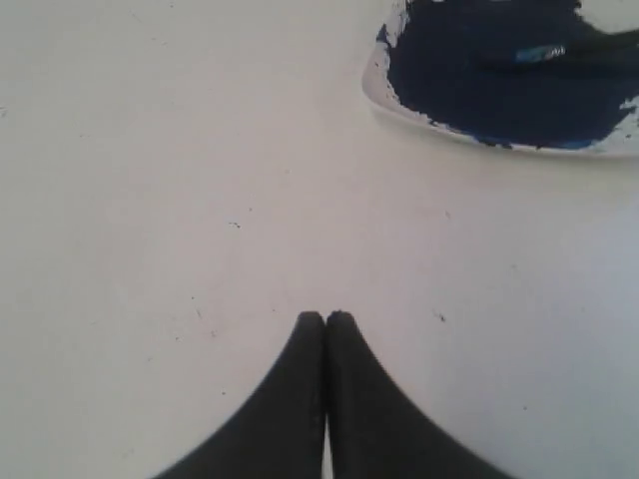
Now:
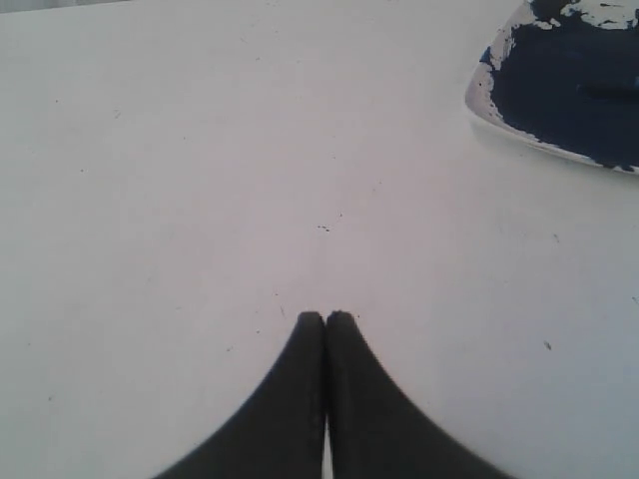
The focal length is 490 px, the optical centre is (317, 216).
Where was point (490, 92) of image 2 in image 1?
[387, 72]
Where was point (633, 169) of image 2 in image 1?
[512, 146]
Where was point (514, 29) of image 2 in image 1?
[408, 3]
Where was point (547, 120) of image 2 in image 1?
[439, 100]
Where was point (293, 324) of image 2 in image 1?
[210, 327]
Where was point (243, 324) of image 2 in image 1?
[161, 333]
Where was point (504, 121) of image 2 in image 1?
[400, 102]
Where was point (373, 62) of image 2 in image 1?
[275, 40]
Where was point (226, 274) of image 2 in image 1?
[139, 283]
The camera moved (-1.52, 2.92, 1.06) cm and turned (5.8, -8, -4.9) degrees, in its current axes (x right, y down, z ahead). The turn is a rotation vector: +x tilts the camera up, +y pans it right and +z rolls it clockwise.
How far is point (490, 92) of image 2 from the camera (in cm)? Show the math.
In image 1: (387, 72)
Lens distortion: small
Corrected for the turn = (387, 72) rotated by (-5.8, 8, 4.9) degrees = (466, 130)
Parallax in y = 130 − 92 = 38 px
Pixels from centre = 130 − 216 = -86 px
Depth = (focal length × move down − pixels from centre × move ahead) / parallax = (490 × 2.92 − (-86) × 1.06) / 38 = (1430.8 − (-91.16)) / 38 = 1521.96 / 38 = 40.1 cm
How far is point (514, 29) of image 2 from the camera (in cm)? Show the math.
In image 1: (408, 3)
Lens distortion: small
Corrected for the turn = (408, 3) rotated by (-5.8, 8, 4.9) degrees = (492, 64)
Parallax in y = 64 − 29 = 35 px
Pixels from centre = 64 − 216 = -152 px
Depth = (focal length × move down − pixels from centre × move ahead) / parallax = (490 × 2.92 − (-152) × 1.06) / 35 = (1430.8 − (-161.12)) / 35 = 1591.92 / 35 = 45.5 cm
